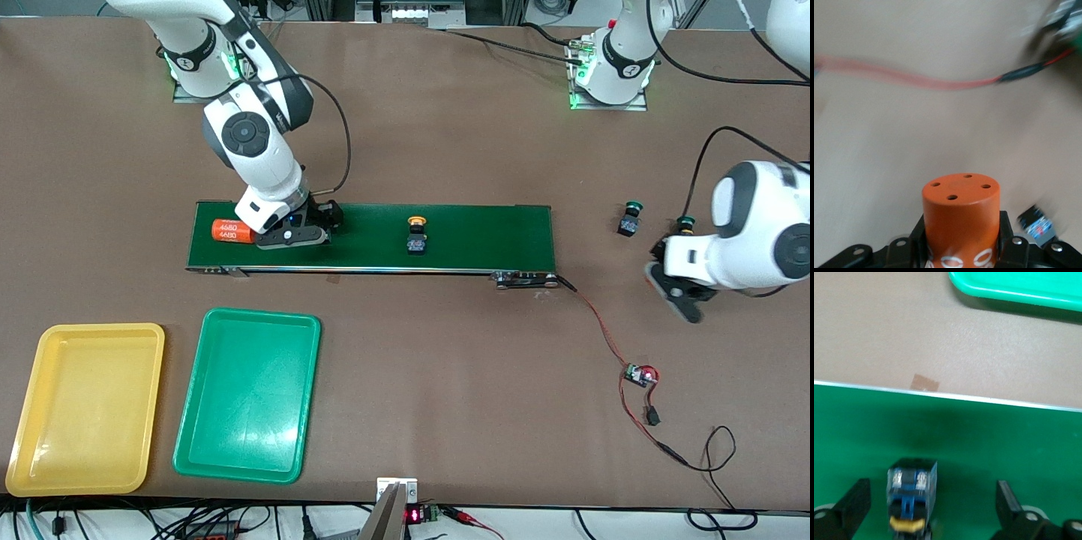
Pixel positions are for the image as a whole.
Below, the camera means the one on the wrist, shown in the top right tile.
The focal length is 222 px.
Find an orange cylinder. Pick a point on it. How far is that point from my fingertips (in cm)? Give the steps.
Where the fingertips would meet: at (965, 222), depth ≈ 16.4 cm
Orange cylinder: at (960, 219), depth ≈ 10.6 cm
Forward = object depth − fingertip depth = 10.6 − 16.4 = -5.8 cm
Right of the fingertips ≈ 0.1 cm
Down from the fingertips ≈ -2.4 cm
Straight-line distance = √(forward² + right² + down²) = √((-5.8)² + 0.1² + (-2.4)²) = 6.3 cm
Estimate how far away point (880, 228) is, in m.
0.275
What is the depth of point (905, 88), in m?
0.241
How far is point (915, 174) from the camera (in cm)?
26.7
